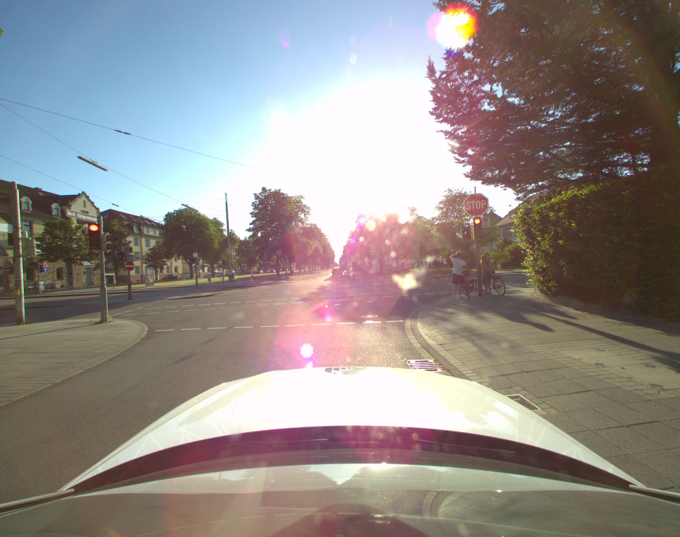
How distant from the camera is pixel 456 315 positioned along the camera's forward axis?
7176 millimetres

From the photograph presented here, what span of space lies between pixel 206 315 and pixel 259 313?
1.88 m

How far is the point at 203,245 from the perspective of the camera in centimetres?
5750

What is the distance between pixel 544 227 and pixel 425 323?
435 centimetres

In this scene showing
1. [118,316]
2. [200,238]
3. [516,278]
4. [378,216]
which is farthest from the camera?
[200,238]

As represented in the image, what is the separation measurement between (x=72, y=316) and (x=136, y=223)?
65.8 metres

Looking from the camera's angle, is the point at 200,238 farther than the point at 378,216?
Yes

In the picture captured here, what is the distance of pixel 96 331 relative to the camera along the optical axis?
22.9 feet

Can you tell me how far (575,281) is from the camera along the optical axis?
6580 millimetres

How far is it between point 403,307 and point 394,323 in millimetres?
2530

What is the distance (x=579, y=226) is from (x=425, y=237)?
27.0 meters

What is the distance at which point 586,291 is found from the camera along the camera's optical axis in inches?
251

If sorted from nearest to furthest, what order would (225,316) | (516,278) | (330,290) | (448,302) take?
(225,316) → (448,302) → (330,290) → (516,278)

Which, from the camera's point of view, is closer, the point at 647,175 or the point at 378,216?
the point at 647,175

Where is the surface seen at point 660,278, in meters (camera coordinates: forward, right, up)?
(4.75, 5.90, -0.18)

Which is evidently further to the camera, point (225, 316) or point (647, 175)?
point (225, 316)

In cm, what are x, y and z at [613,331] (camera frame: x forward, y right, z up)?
(463, 490, -111)

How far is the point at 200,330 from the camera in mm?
6874

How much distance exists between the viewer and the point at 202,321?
26.4 feet

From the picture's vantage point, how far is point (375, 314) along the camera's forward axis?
8233 mm

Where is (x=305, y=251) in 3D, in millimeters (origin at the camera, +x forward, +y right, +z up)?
(52859, -6973, 3444)

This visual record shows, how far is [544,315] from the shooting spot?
20.3 feet

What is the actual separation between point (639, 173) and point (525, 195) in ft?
18.2
